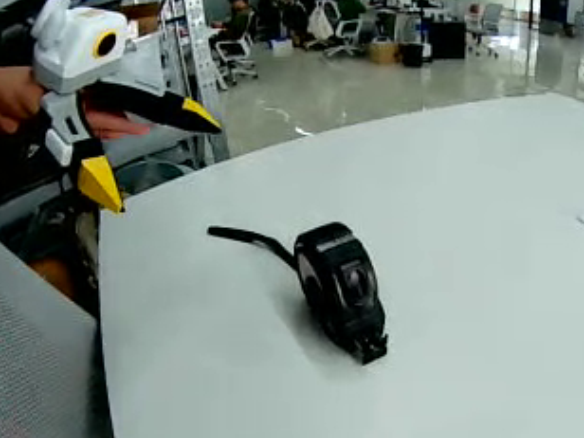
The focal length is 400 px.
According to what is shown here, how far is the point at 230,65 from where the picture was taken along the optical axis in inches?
198.91

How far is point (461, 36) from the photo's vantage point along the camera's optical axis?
4.884 metres

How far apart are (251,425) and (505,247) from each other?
0.325 metres

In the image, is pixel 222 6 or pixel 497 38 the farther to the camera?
pixel 222 6

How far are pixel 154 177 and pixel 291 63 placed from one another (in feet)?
15.208

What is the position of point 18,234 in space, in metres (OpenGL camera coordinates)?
(-1.011, -0.007, -1.238)

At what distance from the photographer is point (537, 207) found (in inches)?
18.16

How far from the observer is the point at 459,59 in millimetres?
5004

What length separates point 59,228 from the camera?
123.5cm

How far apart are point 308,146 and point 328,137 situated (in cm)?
5.5

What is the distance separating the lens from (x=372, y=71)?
4.689 metres

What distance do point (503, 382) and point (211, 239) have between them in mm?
360

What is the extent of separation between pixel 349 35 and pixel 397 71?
4.361 ft

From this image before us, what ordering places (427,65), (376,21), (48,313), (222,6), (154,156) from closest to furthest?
(48,313) < (154,156) < (427,65) < (376,21) < (222,6)

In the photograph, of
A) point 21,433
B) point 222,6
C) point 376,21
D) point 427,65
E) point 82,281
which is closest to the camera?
point 21,433

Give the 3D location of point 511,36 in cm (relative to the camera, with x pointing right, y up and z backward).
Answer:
(332.0, 307.0, -527.6)

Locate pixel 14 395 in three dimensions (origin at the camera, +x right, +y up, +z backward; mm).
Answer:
(-219, -121, -233)

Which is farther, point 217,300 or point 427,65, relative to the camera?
point 427,65

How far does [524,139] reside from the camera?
0.653 meters

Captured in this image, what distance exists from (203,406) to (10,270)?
0.743ft

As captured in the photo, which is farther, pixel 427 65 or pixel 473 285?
pixel 427 65

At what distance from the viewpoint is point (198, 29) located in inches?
38.93

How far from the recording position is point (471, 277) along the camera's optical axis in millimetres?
368
